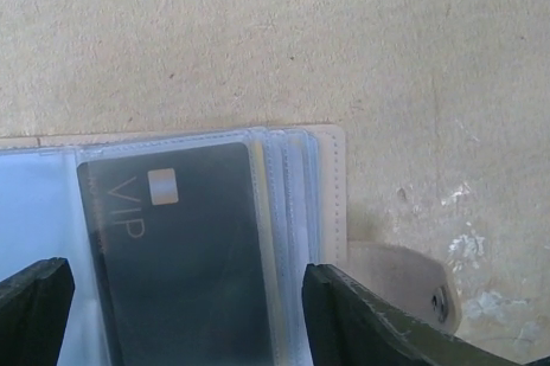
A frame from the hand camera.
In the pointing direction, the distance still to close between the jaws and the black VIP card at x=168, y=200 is 24 mm.
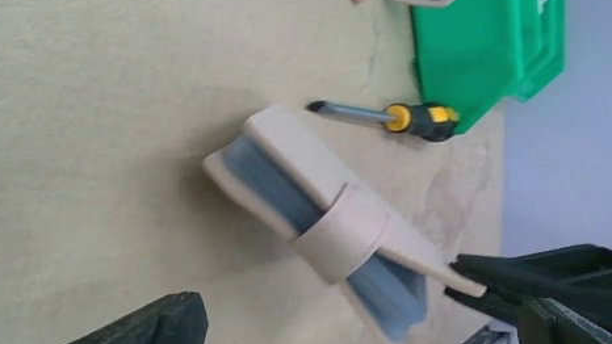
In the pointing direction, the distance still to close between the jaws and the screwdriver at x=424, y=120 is 236 mm.
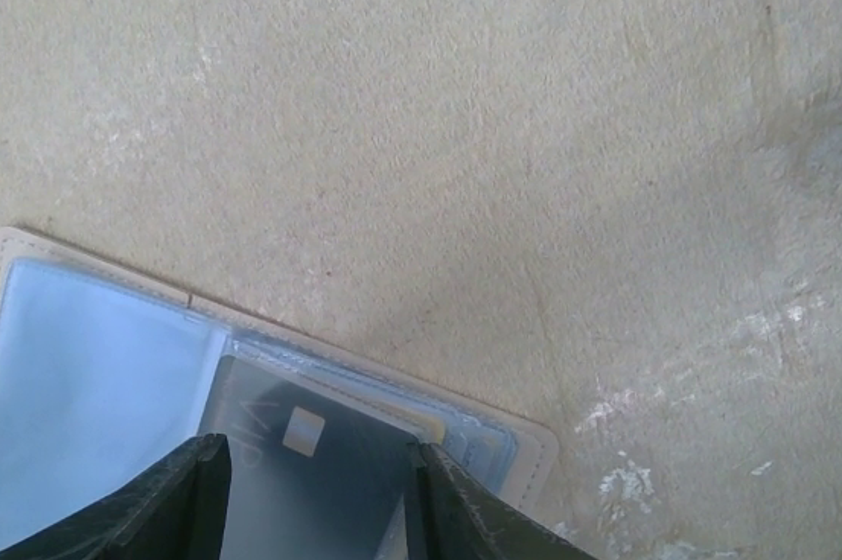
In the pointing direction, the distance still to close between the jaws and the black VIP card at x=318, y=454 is 12 mm.
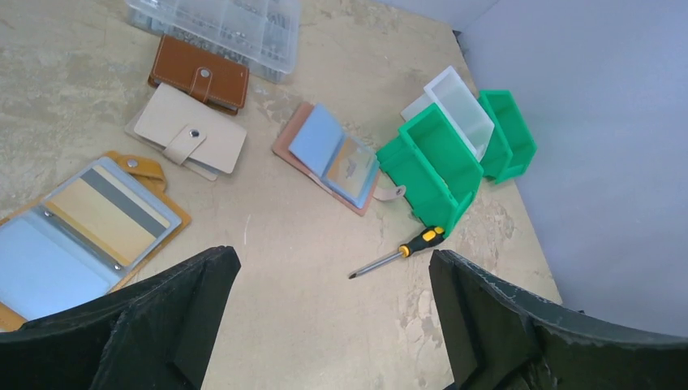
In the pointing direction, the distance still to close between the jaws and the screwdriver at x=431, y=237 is 229 mm.
